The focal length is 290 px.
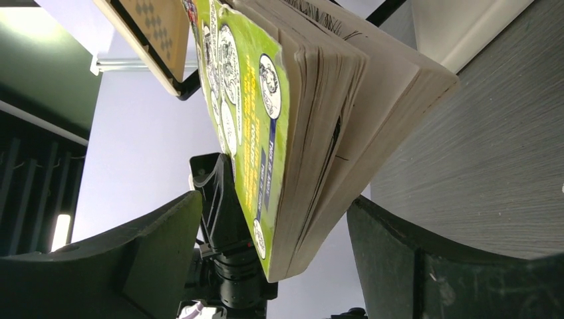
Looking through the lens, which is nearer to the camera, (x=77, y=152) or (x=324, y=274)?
(x=324, y=274)

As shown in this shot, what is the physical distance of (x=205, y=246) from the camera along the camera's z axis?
0.816 feet

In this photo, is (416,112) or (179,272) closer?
(416,112)

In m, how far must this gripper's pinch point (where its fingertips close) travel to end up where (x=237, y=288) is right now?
0.197

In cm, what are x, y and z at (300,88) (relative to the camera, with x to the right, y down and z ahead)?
(0.6, -2.1, 7.9)

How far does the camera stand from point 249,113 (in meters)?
0.128

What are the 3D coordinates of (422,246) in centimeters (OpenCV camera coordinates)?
(3.9, 2.3, 7.8)

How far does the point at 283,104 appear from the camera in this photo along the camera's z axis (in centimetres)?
8.4

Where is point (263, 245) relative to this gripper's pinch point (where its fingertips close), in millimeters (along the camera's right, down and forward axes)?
(-5, 26, 2)

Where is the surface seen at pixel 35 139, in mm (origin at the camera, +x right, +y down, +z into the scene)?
(-1804, -177, 2112)

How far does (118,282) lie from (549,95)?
34.7 centimetres

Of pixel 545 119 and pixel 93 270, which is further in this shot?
pixel 545 119

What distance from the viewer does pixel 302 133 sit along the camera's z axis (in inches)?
3.54

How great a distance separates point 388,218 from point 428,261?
0.115 ft

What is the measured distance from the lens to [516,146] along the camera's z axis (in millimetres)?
290

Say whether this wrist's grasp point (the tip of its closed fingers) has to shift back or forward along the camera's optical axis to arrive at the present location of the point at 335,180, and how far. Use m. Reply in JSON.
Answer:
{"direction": "back", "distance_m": 0.039}

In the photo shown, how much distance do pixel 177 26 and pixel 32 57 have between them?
1.690 metres

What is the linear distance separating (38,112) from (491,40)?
2.658 meters

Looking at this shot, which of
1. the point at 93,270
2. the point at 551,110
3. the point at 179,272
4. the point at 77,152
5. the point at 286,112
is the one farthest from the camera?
the point at 77,152

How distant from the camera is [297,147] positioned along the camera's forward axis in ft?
0.305

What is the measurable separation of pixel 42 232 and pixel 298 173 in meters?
2.717

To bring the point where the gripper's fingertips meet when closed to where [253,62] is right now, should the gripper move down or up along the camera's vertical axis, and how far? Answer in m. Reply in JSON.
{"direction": "up", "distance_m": 0.055}

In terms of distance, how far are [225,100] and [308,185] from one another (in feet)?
0.279

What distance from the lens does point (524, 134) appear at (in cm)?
28.0

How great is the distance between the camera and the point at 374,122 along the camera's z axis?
9.3cm

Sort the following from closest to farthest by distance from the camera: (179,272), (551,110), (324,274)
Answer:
(179,272) < (551,110) < (324,274)

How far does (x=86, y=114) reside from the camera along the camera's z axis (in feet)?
6.982
